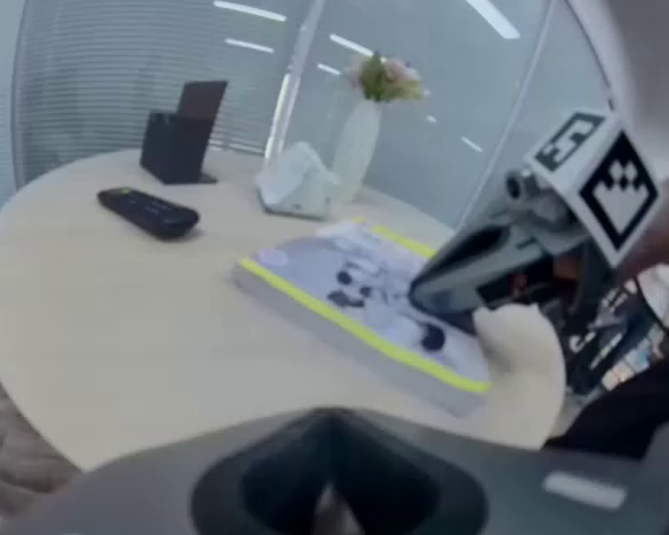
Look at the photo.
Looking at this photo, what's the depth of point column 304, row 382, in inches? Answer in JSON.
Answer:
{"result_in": 4.7}
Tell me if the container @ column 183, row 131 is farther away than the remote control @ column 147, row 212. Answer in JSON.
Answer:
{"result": true}
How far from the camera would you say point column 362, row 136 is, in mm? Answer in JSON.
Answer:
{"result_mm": 438}
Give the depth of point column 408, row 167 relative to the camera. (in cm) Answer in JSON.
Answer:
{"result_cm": 105.3}
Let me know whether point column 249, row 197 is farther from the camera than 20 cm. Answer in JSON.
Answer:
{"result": true}
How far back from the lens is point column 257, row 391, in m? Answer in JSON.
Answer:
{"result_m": 0.106}
